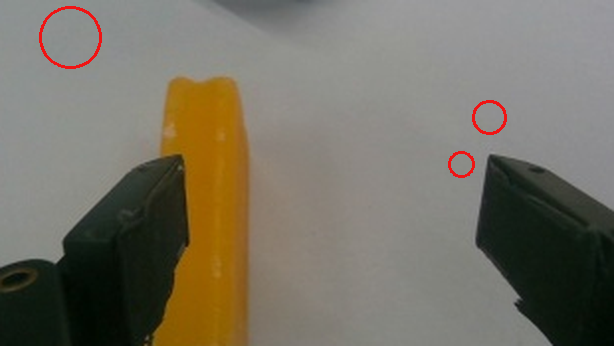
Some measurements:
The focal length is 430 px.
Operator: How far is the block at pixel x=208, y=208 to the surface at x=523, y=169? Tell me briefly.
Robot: Around 0.101 meters.
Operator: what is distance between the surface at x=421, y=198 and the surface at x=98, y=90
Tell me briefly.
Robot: Roughly 0.198 meters.
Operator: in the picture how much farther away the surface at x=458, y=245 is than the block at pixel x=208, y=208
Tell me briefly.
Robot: Roughly 0.062 meters.
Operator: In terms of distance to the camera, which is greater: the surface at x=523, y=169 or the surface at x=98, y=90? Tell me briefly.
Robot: The surface at x=98, y=90, I'd say.
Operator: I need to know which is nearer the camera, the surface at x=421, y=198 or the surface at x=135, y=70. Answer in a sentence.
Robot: The surface at x=421, y=198 sits closer.
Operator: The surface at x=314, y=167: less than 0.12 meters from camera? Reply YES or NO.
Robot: NO
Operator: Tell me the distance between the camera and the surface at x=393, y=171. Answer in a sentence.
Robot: I'd estimate 0.231 meters.
